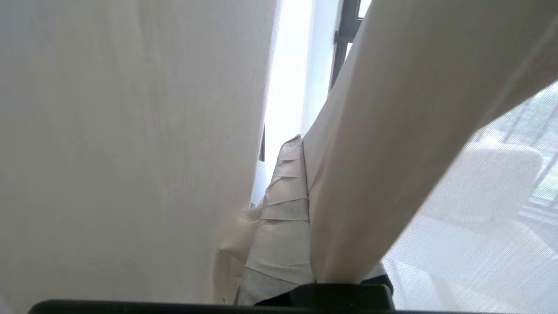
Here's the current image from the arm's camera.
Is the surface at x=446, y=206 farther from the camera than the surface at x=284, y=101, or is it the other way around? -> The farther one is the surface at x=284, y=101.
Is the surface at x=290, y=86 farther from the camera than the surface at x=470, y=169, or is it the other way around? -> The farther one is the surface at x=290, y=86.
Please estimate how far the surface at x=470, y=169 lies from the black frame bar at x=345, y=39. -> Just about 0.85 m.
Quick one: depth of the black frame bar at x=345, y=39? -> 1.46 m, roughly.
Could you estimate how far the surface at x=318, y=56 is from the camera? -> It's roughly 1.53 m from the lens.
Does the surface at x=314, y=58 fall at a range of less than 0.9 m from the camera? True or false? -> false
Work out how far the surface at x=331, y=47 is from the camera's viewpoint. -> It's about 1.50 m away.
